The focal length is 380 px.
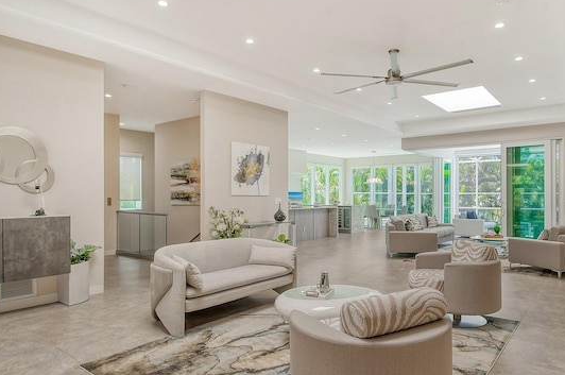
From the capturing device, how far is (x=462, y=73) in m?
6.01

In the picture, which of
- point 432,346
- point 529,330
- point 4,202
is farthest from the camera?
point 4,202

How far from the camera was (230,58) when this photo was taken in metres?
5.54

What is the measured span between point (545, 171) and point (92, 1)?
9.68m

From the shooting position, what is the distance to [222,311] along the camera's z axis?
429 cm

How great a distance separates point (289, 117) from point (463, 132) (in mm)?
5065

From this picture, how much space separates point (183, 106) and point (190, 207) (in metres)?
2.12

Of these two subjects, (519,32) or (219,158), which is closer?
(519,32)

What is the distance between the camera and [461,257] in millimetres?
3966

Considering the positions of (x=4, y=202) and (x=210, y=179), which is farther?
(x=210, y=179)

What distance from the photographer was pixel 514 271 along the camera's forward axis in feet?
20.6

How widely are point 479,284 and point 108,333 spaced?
359 cm

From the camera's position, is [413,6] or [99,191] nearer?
[413,6]

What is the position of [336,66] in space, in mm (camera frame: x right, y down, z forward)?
(831, -1861, 5779)

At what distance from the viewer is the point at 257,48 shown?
201 inches

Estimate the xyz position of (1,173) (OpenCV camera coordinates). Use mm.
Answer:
(-3098, -151, 4307)

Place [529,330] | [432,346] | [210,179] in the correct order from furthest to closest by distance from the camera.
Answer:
[210,179] > [529,330] > [432,346]

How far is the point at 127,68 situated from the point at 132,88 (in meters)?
1.05

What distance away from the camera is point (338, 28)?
445 centimetres

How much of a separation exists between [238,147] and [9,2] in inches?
145

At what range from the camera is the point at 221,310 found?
4328 mm

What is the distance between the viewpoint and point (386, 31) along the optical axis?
4.51 m

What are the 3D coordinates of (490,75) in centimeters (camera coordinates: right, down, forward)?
(344, -184, 610)
